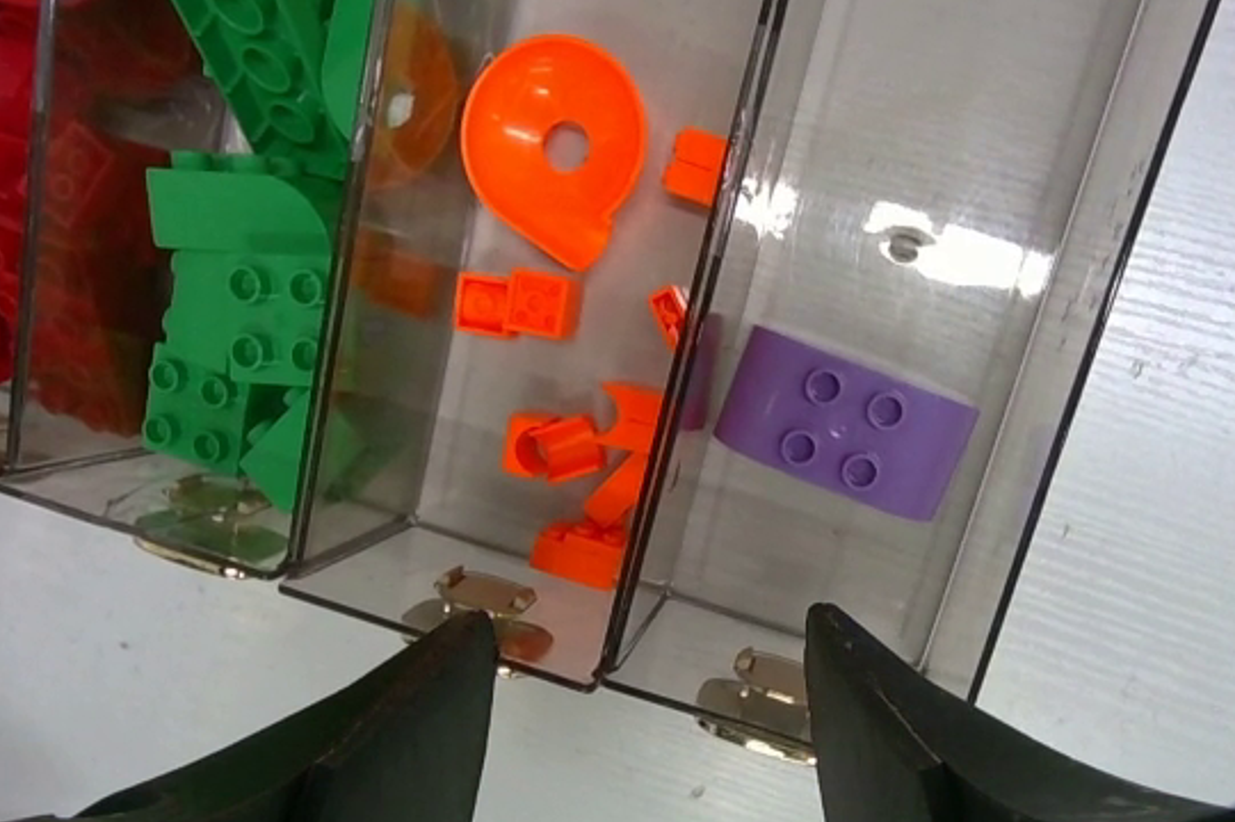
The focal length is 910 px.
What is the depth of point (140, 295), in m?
0.250
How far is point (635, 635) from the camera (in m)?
0.220
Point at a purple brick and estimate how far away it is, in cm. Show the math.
Pixel: (820, 418)
Edge pixels: (733, 385), (955, 469)
Size in pixels = √((955 - 733)² + (469 - 385)²) = 237 px
Actual size ≈ 6.0 cm
Depth = focal length · actual size / size in pixels = 910 · 6.0 / 237 = 23.0 cm
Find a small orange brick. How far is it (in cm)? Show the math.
Pixel: (542, 297)
Edge pixels: (509, 299), (579, 311)
Size in pixels = √((579 - 509)² + (311 - 299)²) = 71 px
Actual size ≈ 1.8 cm
Depth = focal length · actual size / size in pixels = 910 · 1.8 / 71 = 23.1 cm
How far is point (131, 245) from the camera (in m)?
0.242
